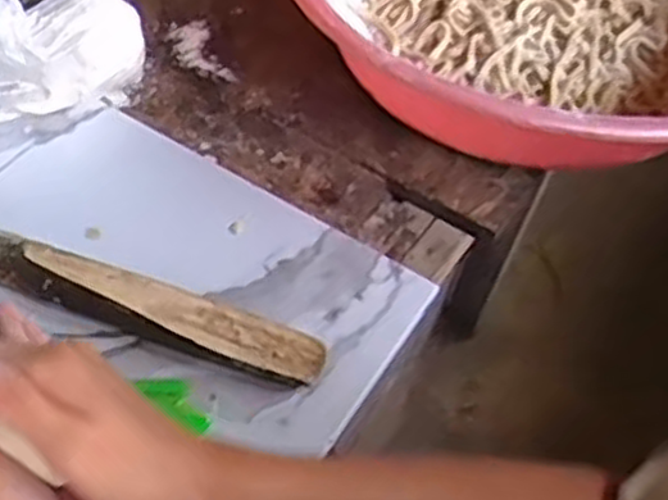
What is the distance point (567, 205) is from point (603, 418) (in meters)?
0.407

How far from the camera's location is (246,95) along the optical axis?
0.727m

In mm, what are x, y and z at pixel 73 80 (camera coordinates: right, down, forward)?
(-197, -129, 657)

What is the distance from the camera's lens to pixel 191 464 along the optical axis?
0.338 meters

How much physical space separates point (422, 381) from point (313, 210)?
933mm

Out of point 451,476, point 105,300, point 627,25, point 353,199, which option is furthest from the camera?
point 627,25

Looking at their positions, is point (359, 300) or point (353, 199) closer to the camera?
point (359, 300)

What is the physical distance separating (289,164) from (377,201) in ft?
0.236

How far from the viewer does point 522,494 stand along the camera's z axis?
15.15 inches

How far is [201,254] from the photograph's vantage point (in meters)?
0.623

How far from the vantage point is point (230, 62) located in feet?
2.501

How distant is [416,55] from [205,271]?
0.264 m

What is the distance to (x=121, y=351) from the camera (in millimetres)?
576

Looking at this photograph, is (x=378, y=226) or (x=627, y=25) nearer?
(x=378, y=226)

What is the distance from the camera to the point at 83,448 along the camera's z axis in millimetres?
308

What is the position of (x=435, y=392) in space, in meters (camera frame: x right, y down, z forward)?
(0.162, 0.240, 1.573)

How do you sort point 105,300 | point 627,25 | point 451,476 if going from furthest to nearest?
point 627,25, point 105,300, point 451,476

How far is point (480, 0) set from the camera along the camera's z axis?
2.585 feet

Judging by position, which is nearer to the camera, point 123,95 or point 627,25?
point 123,95

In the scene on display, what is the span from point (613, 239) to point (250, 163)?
3.693 feet

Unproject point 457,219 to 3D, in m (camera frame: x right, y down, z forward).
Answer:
(0.087, -0.023, 0.691)

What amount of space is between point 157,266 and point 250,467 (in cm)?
28.5

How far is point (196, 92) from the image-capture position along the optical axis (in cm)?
72.1
